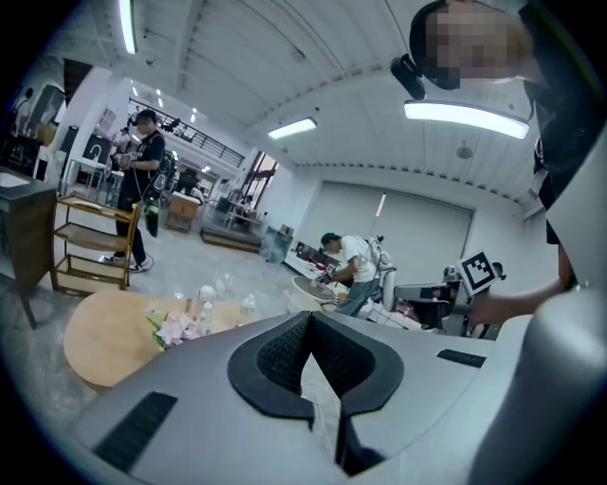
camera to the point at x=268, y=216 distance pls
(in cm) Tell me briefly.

Close to 453 cm.

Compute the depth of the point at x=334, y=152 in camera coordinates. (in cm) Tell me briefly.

Maybe 281 cm.

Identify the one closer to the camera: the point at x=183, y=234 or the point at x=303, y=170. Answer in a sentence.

I'd say the point at x=183, y=234.

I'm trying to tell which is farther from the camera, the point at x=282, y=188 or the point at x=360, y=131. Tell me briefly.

Farther: the point at x=282, y=188

